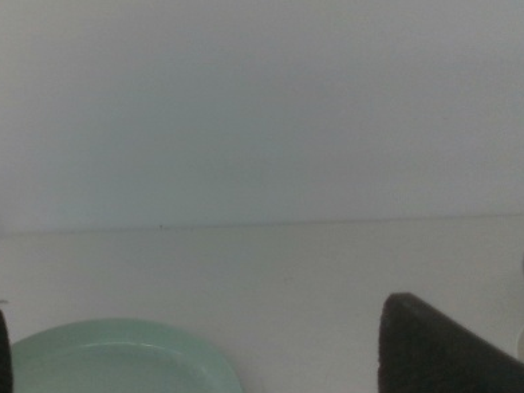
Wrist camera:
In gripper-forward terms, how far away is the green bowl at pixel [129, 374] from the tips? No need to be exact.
25 cm

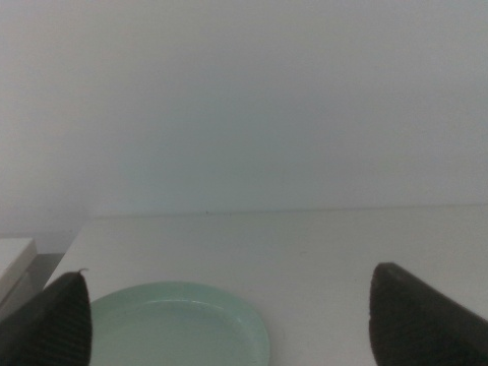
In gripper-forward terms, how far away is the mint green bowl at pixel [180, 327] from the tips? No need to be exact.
24 cm

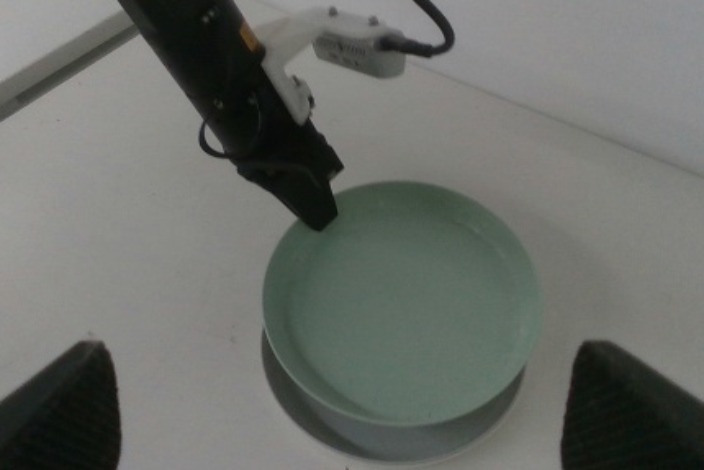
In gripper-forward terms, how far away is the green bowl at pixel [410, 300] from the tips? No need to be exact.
36 cm

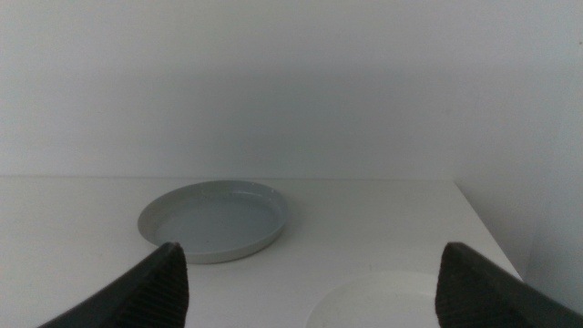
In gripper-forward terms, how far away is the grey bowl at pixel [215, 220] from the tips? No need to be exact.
39 cm

